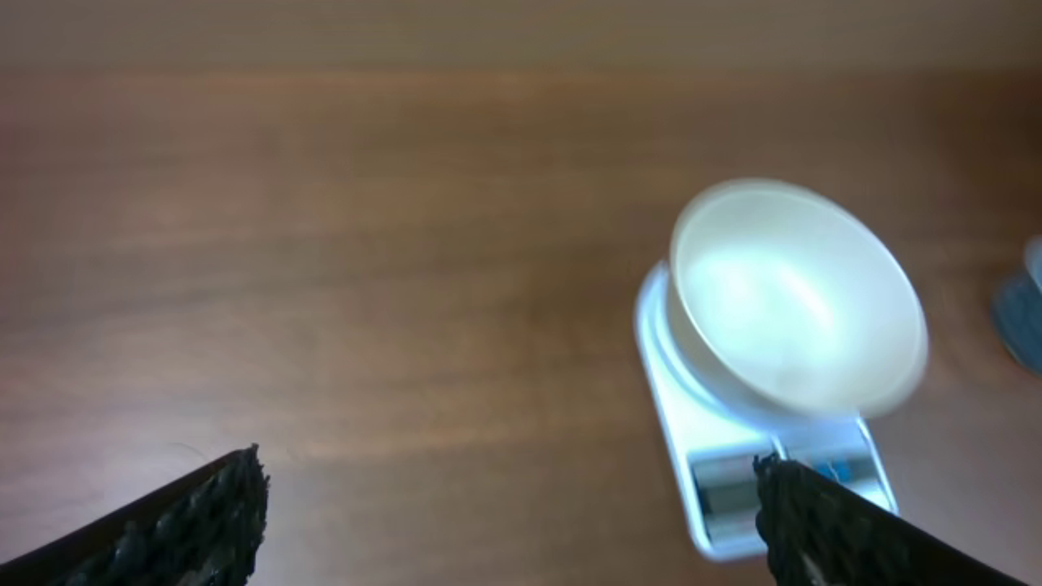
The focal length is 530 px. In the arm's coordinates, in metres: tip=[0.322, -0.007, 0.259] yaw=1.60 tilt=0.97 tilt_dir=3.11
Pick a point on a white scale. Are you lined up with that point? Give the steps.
White scale: at (713, 441)
Spot straight below the gripper: (474, 557)
Offset right in the image ≈ 0.160 m
Offset up in the image ≈ 0.072 m
Image right, in the arm's axes = (cos(yaw), sin(yaw)) = (cos(1.60), sin(1.60)) = (-0.029, 1.000)
Image up, in the arm's axes = (-sin(yaw), cos(yaw)) = (-1.000, -0.029)
Move = offset right × image right + offset up × image up = 0.160 × (-0.029, 1.000) + 0.072 × (-1.000, -0.029) = (-0.077, 0.158) m
Goal = tip + move = (0.322, -0.007) + (-0.077, 0.158) = (0.245, 0.151) m
Length of the move = √((-0.077)² + 0.158²) = 0.176 m
Lined up (within 0.02 m)? 0.176 ≥ 0.02, so no
